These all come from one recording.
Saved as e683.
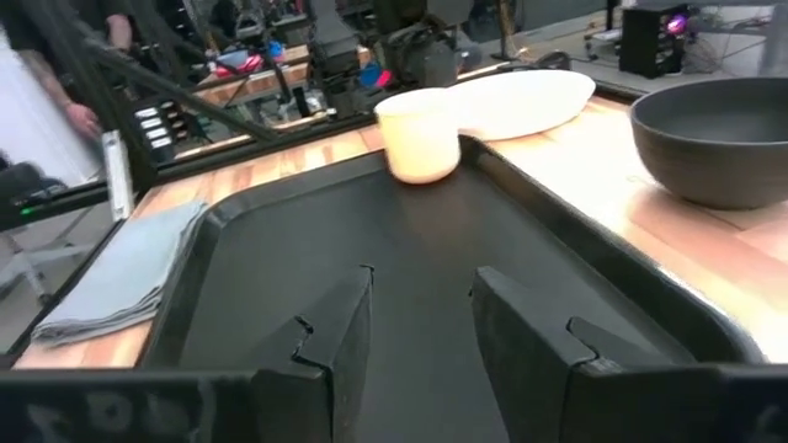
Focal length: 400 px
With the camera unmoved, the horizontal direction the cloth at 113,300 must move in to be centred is right.
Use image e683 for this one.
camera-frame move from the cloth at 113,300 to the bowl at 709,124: 57.6 centimeters right, 17.0 centimeters up and 3.8 centimeters back
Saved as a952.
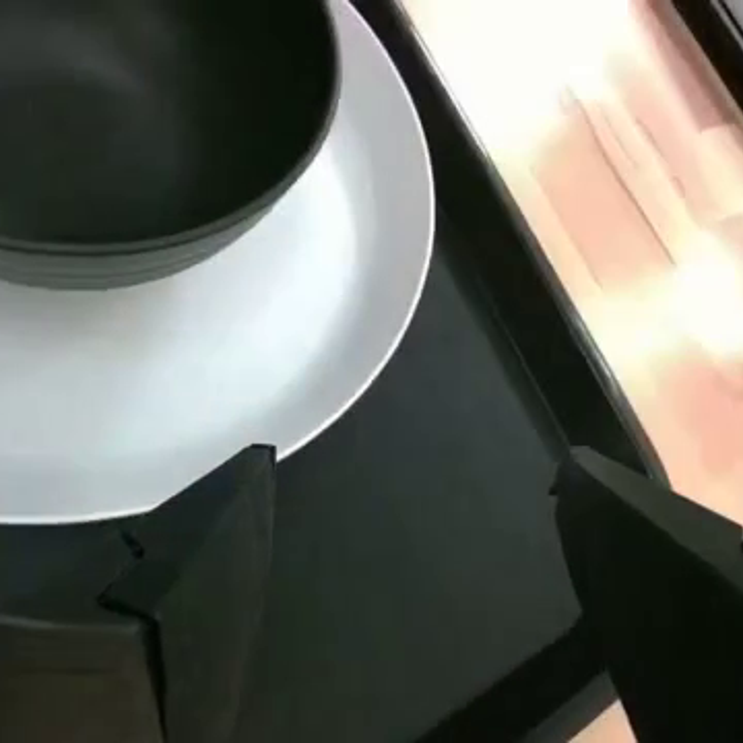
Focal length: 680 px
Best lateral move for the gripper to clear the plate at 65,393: right.
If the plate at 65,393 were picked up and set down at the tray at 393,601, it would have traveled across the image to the right.
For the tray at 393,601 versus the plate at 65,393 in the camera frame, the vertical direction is down.
